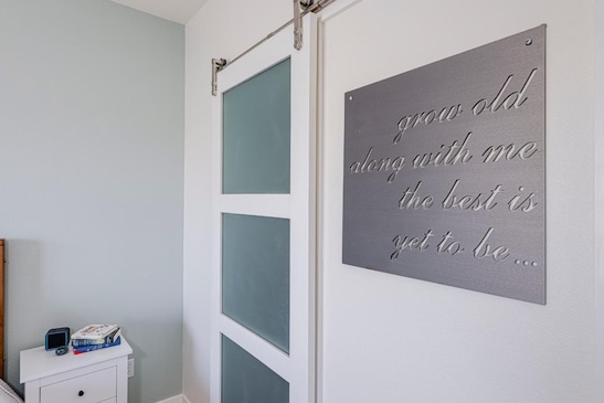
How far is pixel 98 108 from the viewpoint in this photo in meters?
1.95

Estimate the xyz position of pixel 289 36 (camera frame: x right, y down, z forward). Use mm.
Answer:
(-50, -655, 1315)

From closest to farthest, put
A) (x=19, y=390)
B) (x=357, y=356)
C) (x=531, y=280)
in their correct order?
(x=531, y=280)
(x=357, y=356)
(x=19, y=390)

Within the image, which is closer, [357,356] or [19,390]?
[357,356]

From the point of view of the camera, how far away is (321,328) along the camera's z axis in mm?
1242

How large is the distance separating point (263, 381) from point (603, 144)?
1.44 m

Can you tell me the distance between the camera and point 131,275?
208cm

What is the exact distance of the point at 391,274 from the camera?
100cm

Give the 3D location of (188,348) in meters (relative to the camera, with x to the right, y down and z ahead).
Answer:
(-0.77, 0.99, 2.21)

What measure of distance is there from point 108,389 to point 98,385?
0.18 ft

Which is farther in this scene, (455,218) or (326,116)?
(326,116)

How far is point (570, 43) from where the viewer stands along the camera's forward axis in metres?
0.69

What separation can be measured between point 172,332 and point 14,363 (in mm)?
837

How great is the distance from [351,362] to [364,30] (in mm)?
1105

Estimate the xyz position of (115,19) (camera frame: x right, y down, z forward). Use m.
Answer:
(-1.16, -1.13, 2.01)

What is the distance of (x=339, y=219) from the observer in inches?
46.4

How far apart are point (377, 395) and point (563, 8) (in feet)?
3.61

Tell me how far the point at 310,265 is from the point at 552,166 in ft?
2.52

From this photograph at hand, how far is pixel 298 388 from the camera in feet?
4.07

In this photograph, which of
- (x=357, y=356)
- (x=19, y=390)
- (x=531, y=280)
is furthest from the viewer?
(x=19, y=390)

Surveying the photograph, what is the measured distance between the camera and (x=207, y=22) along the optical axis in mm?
2020

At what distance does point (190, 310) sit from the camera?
2.20 m

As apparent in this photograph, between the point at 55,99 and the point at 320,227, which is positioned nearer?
the point at 320,227
